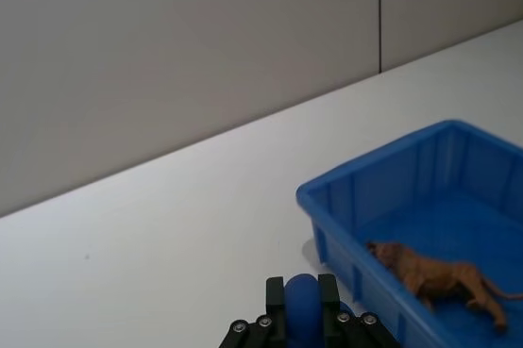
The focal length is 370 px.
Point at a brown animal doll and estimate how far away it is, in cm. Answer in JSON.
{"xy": [445, 278], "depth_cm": 25.5}
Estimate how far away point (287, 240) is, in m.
0.343
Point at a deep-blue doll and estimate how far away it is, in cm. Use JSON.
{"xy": [303, 312], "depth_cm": 15.8}
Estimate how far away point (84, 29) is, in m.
0.396
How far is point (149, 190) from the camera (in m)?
0.430
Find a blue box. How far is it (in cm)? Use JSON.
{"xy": [336, 202], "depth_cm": 30.3}
